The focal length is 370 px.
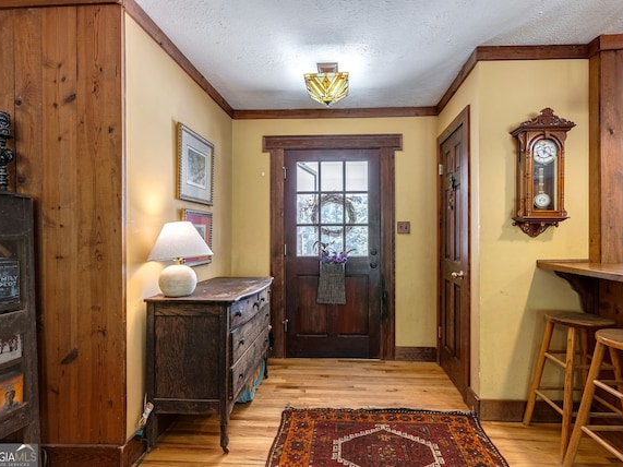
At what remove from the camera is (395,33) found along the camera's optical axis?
7.06 feet

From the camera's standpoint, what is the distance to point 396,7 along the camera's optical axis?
1.91 metres

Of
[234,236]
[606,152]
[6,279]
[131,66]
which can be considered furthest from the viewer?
[234,236]

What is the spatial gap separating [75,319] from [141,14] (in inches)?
63.2

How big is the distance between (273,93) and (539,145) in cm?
204

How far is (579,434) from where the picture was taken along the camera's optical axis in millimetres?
1738

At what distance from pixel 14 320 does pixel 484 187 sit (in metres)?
2.62

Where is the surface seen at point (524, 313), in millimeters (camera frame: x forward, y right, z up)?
(2335, 1373, -517)

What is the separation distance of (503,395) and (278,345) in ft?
6.40

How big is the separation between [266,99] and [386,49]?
1.27m

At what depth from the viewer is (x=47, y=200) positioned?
6.01ft

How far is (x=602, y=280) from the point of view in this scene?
2.20 metres

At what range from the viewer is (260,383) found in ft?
9.56

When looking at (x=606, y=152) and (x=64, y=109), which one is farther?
(x=606, y=152)

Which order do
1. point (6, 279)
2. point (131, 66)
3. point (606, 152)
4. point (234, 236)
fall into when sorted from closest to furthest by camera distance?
1. point (6, 279)
2. point (131, 66)
3. point (606, 152)
4. point (234, 236)

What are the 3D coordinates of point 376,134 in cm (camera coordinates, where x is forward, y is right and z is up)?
(345, 62, 94)

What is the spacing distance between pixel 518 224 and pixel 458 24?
1256mm

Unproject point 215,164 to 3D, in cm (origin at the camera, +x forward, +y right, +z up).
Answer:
(312, -81, 59)

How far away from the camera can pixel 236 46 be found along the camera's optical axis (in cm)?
232

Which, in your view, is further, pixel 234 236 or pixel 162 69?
pixel 234 236

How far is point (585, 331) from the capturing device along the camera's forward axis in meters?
2.16

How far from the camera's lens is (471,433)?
7.04ft

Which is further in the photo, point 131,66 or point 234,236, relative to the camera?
point 234,236
